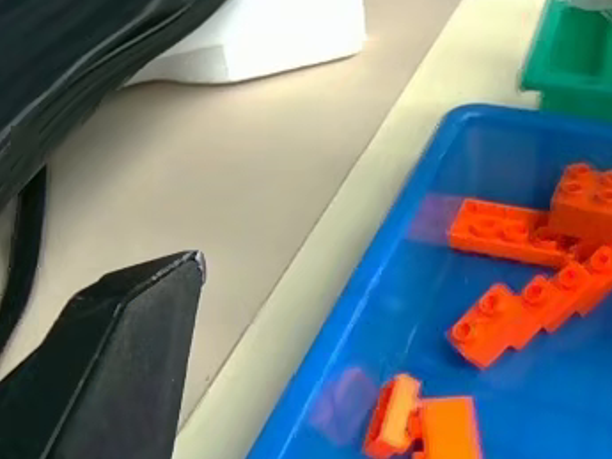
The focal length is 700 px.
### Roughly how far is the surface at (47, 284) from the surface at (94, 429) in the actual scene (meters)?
0.299

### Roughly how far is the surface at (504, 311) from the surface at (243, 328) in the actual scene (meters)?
0.114

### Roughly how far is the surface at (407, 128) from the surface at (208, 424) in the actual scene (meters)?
0.223

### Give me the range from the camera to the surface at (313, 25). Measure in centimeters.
47.1

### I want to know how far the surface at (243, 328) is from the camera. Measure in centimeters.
31.3

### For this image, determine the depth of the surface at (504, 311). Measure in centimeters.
26.9

